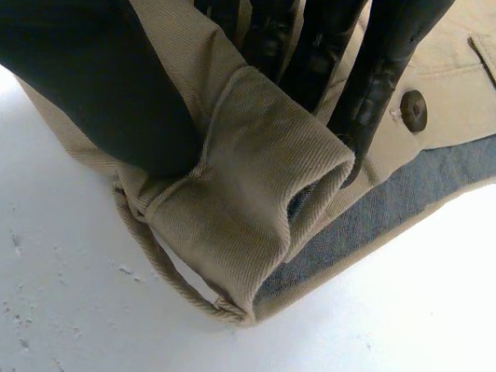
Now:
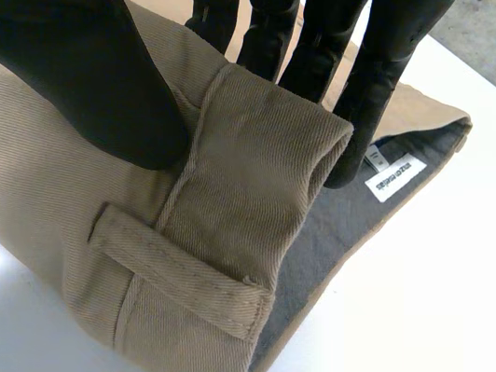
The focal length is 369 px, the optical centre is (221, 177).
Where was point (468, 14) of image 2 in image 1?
out of view
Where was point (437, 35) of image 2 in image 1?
out of view
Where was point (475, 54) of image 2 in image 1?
out of view
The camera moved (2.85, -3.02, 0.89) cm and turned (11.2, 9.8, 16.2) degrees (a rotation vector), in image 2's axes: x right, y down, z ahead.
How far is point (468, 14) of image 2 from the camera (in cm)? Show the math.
Match in image 1: out of view, so can't triangulate
Estimated depth ≈ 57.8 cm
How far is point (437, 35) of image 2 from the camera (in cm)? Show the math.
Match in image 1: out of view, so can't triangulate
Estimated depth ≈ 61.1 cm
